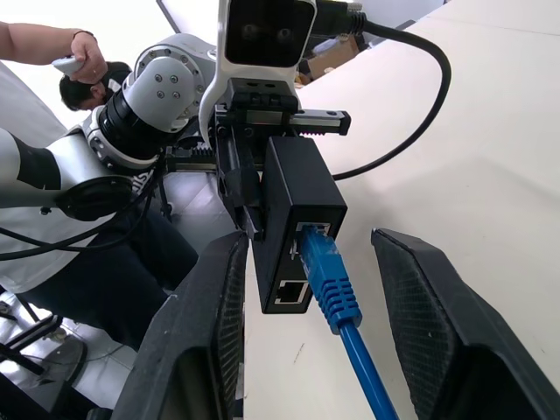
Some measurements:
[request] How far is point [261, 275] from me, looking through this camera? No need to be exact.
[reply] It's 148 mm away.
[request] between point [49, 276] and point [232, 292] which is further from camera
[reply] Point [49, 276] is the farther one.
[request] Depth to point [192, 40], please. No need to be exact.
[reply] It's 255 mm away.
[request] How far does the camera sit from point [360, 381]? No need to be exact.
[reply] The camera is 80 mm from point [360, 381].
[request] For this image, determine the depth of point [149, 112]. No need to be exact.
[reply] Roughly 255 mm from the viewpoint.
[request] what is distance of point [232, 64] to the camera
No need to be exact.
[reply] It's about 164 mm away.
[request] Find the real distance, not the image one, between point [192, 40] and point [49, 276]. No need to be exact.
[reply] My estimate is 615 mm.
